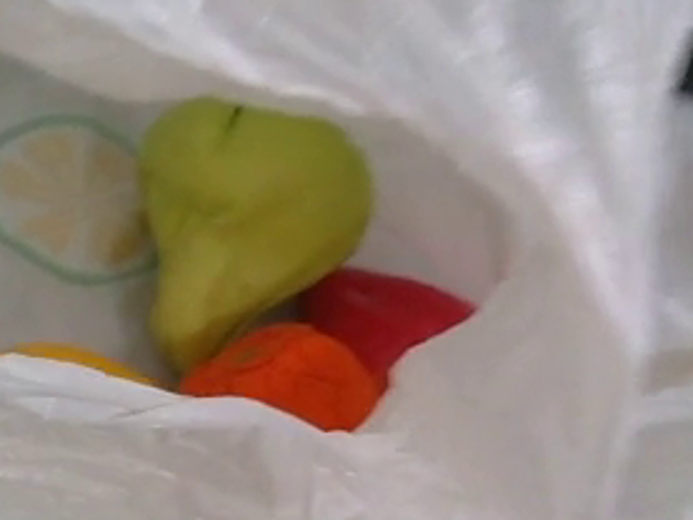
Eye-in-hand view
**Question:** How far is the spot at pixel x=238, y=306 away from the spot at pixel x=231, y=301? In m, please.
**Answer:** 0.003

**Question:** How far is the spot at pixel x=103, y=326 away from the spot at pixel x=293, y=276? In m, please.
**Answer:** 0.060

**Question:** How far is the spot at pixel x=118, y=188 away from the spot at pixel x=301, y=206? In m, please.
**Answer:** 0.075

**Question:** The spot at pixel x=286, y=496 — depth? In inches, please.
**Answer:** 5.7

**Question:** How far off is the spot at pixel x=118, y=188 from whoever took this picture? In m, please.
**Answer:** 0.333

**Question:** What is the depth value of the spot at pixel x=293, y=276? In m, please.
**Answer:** 0.297

